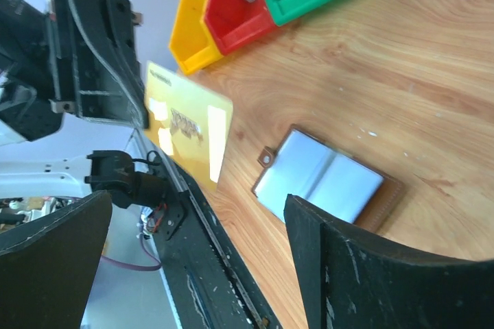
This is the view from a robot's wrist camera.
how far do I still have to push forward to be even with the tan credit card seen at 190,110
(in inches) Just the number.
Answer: 2.0
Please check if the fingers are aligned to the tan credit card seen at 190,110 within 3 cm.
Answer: yes
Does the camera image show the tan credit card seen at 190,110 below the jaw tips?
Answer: no
